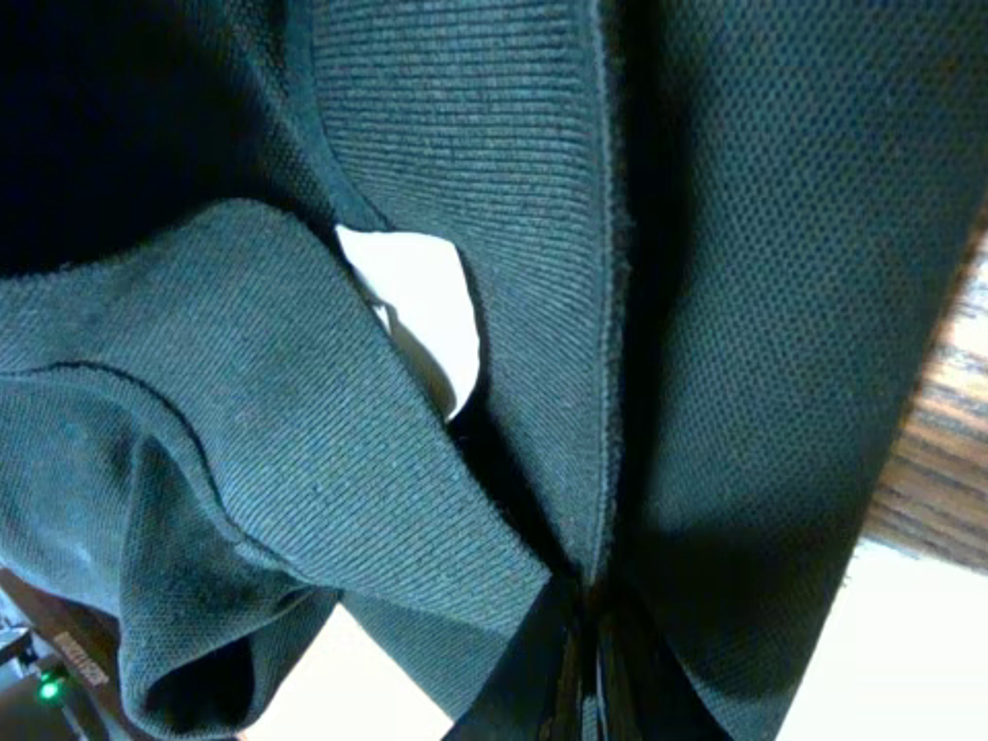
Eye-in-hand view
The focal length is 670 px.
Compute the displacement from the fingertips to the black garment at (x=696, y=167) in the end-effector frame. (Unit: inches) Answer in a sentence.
Shift 0.5 inches to the right, 2.4 inches up and 0.0 inches back.
